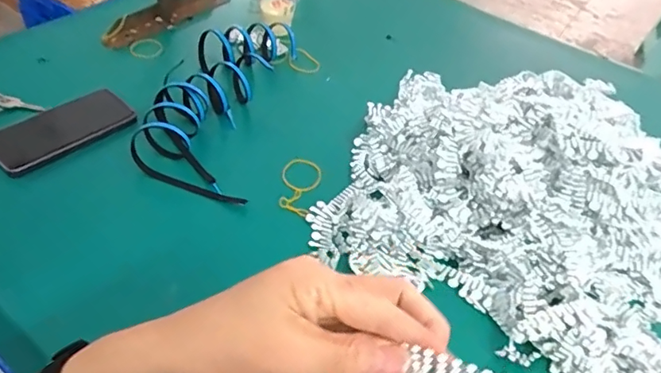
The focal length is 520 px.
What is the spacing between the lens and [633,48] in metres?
2.508

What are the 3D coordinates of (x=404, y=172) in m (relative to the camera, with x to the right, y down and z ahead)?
(0.081, -0.015, 0.578)

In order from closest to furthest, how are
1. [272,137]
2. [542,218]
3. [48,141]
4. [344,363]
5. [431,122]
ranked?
[344,363] → [542,218] → [431,122] → [48,141] → [272,137]

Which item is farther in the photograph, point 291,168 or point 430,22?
point 430,22

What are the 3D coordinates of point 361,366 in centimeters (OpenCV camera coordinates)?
(1.3, 7.8, 22.9)

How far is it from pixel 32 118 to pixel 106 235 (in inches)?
8.87

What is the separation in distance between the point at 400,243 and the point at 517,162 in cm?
14.8

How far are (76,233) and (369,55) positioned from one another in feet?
1.746

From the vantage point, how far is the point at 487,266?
20.92 inches

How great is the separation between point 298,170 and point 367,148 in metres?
0.089

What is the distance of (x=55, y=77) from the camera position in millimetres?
729

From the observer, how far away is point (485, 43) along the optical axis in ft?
2.994

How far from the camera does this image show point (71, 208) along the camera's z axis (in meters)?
0.733

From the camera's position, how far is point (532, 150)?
583 mm

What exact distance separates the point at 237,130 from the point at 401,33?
13.51 inches

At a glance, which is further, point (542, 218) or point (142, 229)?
point (142, 229)

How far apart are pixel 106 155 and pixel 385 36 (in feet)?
1.590

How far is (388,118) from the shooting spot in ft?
2.053

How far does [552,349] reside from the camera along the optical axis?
18.49 inches

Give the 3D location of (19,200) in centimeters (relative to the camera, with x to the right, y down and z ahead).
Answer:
(-43.0, 1.9, 69.4)

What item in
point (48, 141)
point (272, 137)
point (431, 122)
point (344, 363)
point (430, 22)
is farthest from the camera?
point (430, 22)

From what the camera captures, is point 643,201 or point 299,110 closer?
point 643,201

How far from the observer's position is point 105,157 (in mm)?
657
